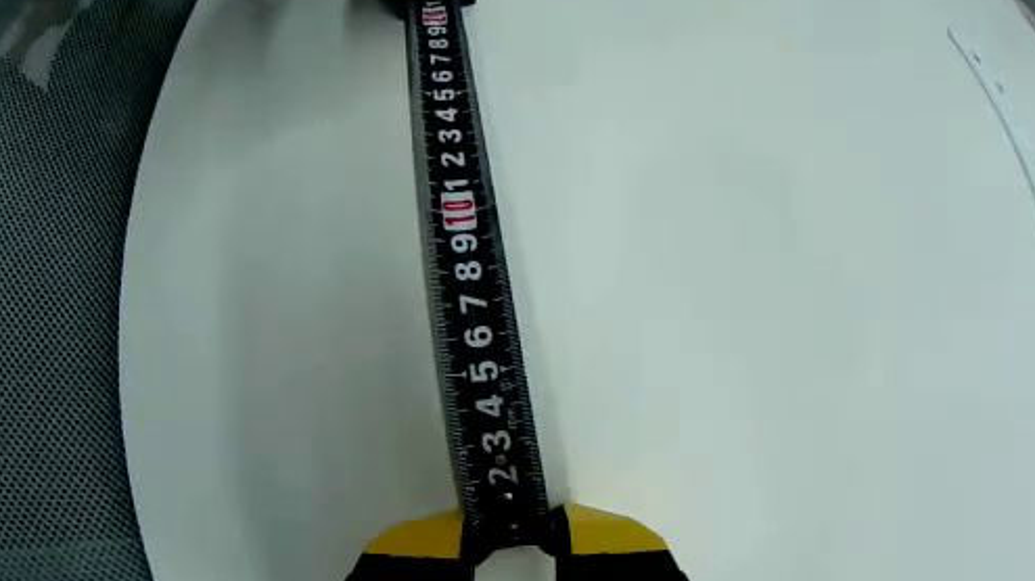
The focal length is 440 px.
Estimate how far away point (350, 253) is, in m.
0.148
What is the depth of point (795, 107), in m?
0.156
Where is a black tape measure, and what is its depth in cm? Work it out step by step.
Pixel: (477, 343)
Opposite edges: (426, 282), (507, 268)
Span in the image = √((507 - 426)² + (282 - 268)²) = 82 px
Real span ≈ 2.4 cm
Distance from the camera = focal length · real span / span in the image = 440 · 2.4 / 82 = 12.9 cm
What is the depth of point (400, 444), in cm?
13.3
